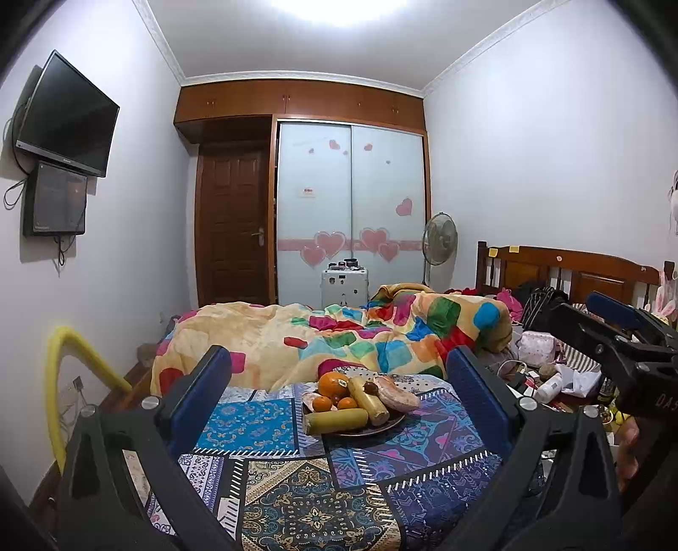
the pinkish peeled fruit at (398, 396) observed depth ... 402 mm
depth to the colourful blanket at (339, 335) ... 953 mm
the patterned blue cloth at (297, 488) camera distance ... 250 mm
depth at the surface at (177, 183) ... 2166 mm
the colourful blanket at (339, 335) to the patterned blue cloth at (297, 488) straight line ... 706 mm
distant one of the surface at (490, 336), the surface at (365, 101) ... the surface at (365, 101)
